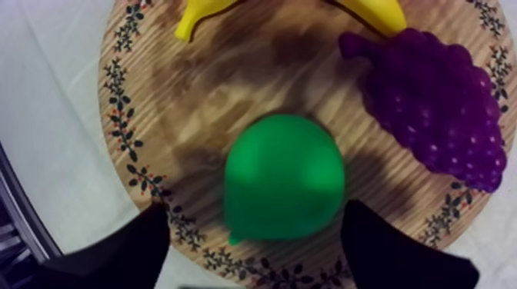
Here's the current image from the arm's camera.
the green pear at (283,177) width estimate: 5.9 cm
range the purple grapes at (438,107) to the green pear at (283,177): 8.2 cm
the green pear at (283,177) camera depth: 13.4 cm
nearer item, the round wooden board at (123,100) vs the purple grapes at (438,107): the purple grapes
